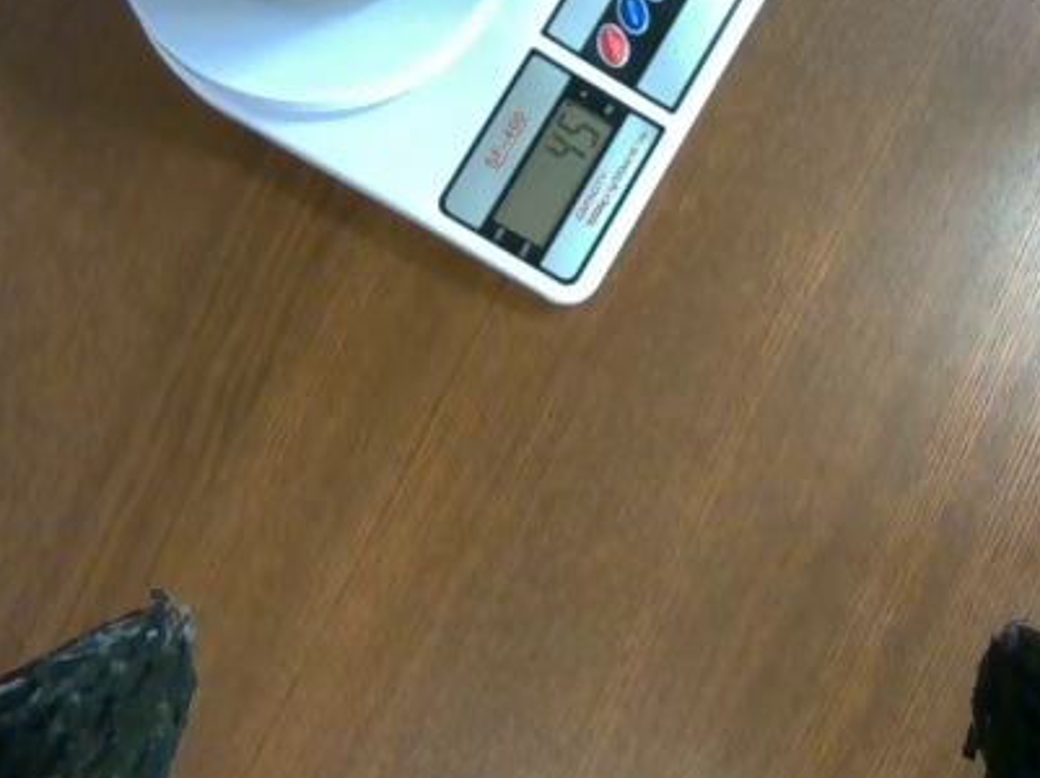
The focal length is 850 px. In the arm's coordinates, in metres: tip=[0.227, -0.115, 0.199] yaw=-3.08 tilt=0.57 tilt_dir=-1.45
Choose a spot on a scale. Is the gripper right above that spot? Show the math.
Scale: at (483, 79)
Going straight down, the gripper lands at: (614, 527)
Offset right in the picture ≈ -0.047 m
Offset up in the picture ≈ 0.157 m
Picture right, in the arm's axes = (cos(yaw), sin(yaw)) = (cos(-3.08), sin(-3.08)) = (-0.998, -0.062)
Picture up, in the arm's axes = (-sin(yaw), cos(yaw)) = (0.062, -0.998)
Move = offset right * picture right + offset up * picture up = -0.047 * (-0.998, -0.062) + 0.157 * (0.062, -0.998) = (0.057, -0.154) m
New position = tip + move = (0.227, -0.115) + (0.057, -0.154) = (0.284, -0.269) m
Distance to move = sqrt(0.057^2 + (-0.154)^2) = 0.164 m
Lined up (within 0.02 m)? 0.164 >= 0.02, so no
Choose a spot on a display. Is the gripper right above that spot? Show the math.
Display: at (577, 136)
Going straight down, the gripper lands at: (614, 527)
Offset right in the picture ≈ -0.015 m
Offset up in the picture ≈ 0.138 m
Picture right, in the arm's axes = (cos(yaw), sin(yaw)) = (cos(-3.08), sin(-3.08)) = (-0.998, -0.062)
Picture up, in the arm's axes = (-sin(yaw), cos(yaw)) = (0.062, -0.998)
Move = offset right * picture right + offset up * picture up = -0.015 * (-0.998, -0.062) + 0.138 * (0.062, -0.998) = (0.024, -0.137) m
New position = tip + move = (0.227, -0.115) + (0.024, -0.137) = (0.251, -0.252) m
Distance to move = sqrt(0.024^2 + (-0.137)^2) = 0.139 m
Lined up (within 0.02 m)? 0.139 >= 0.02, so no
